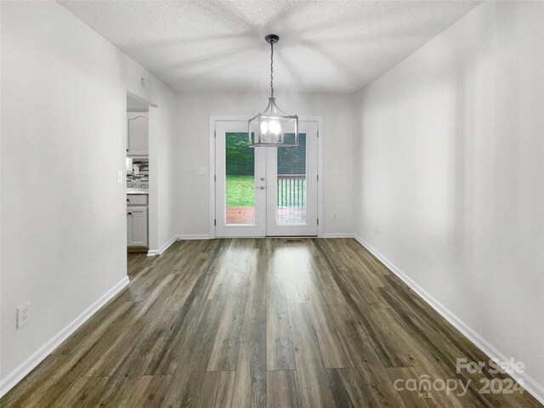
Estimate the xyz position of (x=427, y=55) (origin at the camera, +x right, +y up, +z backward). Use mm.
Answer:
(1458, 1386, -3088)

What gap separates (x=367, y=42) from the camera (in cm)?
321

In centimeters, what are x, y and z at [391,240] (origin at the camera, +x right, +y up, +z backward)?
(145, -45, -402)

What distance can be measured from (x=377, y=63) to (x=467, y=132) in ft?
5.86

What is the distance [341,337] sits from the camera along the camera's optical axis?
2373 mm

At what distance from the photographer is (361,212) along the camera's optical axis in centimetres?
530

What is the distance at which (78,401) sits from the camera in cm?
172

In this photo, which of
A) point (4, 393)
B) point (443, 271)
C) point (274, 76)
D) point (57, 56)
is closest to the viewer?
point (4, 393)

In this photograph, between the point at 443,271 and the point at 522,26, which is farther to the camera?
the point at 443,271

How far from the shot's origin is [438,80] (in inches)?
114

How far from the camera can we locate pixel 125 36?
301 cm

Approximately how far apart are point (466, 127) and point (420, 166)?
0.79 metres

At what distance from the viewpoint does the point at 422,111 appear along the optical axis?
3191mm

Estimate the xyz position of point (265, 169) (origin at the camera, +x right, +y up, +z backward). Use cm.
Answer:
(-11, 59, -563)

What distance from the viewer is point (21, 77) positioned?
198 centimetres

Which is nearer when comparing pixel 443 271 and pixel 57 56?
pixel 57 56

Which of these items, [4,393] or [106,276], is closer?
[4,393]

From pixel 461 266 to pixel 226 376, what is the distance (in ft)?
6.24

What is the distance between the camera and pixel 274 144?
9.49 ft

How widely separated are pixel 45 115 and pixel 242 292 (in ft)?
7.09

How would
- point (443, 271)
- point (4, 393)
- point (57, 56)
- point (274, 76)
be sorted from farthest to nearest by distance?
point (274, 76) → point (443, 271) → point (57, 56) → point (4, 393)

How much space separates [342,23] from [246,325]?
2.59 metres

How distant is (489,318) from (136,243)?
4215 millimetres
